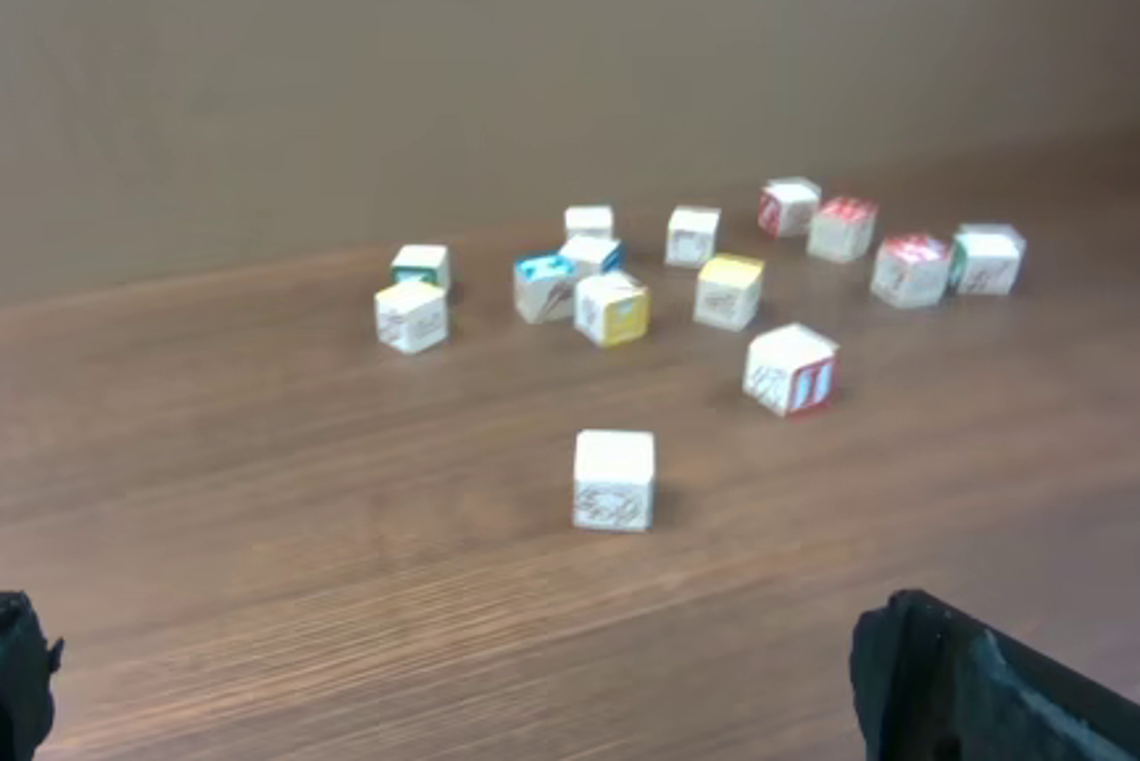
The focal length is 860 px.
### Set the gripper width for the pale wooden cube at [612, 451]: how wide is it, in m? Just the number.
0.032

